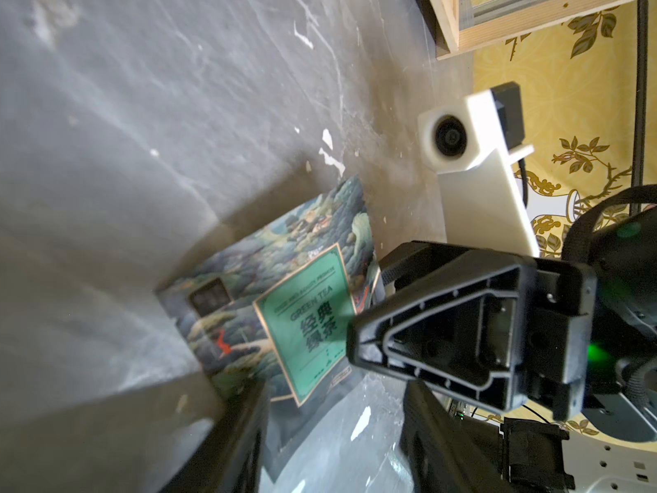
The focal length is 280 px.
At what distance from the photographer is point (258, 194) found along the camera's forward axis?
0.320ft

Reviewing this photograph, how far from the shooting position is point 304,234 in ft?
0.37

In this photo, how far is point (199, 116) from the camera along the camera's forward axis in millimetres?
78

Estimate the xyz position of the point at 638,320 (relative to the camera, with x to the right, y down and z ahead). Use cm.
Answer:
(17.0, 3.8, 14.9)

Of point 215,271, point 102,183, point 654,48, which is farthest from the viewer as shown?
point 654,48

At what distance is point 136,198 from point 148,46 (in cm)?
3.5

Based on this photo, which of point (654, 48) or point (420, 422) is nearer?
point (420, 422)

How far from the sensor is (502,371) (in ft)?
0.38

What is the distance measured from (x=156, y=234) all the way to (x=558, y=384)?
0.16 meters

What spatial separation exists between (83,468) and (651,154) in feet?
2.74

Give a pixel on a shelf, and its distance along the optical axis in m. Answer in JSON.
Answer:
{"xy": [447, 31], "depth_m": 0.264}

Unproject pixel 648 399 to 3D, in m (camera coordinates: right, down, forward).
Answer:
(0.188, 0.084, 0.161)

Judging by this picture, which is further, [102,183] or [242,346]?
[242,346]

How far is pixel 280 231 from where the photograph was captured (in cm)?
10.3

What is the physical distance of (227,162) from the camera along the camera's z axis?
0.09 metres

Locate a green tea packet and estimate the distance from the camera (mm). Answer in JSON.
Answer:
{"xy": [302, 325], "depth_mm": 112}

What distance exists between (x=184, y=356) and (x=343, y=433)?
0.11m

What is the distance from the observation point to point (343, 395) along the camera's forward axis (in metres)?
0.15

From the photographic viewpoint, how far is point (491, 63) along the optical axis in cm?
65.1
